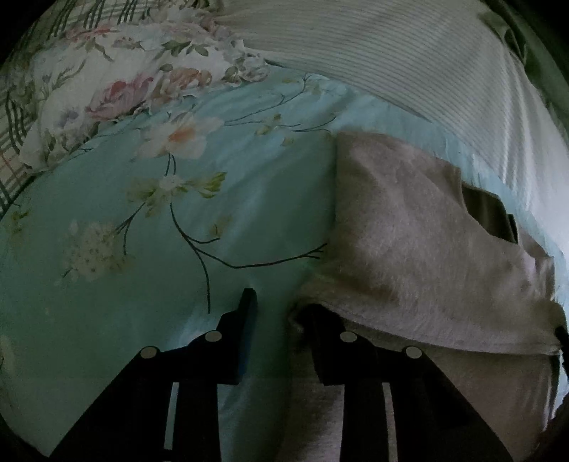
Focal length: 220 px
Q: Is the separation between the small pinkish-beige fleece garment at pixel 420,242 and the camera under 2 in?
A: No.
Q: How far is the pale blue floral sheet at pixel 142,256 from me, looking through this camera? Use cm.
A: 12.2 cm.
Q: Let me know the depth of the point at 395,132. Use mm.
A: 251 mm.
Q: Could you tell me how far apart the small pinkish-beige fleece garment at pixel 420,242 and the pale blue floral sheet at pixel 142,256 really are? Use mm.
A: 189 mm.
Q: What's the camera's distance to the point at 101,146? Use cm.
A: 17.8 cm.
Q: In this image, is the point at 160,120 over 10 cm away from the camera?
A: Yes.
